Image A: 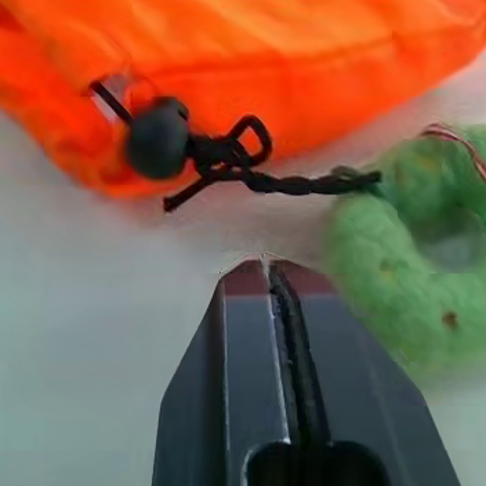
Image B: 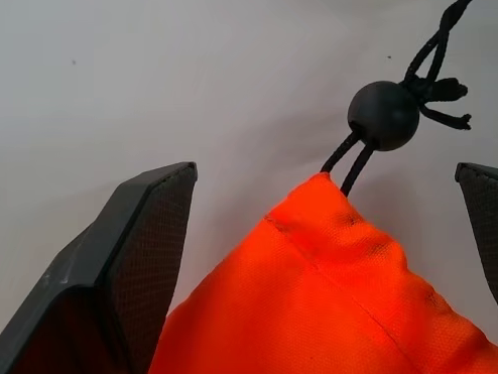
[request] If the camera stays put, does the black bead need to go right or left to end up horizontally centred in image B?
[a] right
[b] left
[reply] [b] left
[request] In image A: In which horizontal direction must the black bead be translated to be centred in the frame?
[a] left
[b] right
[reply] [b] right
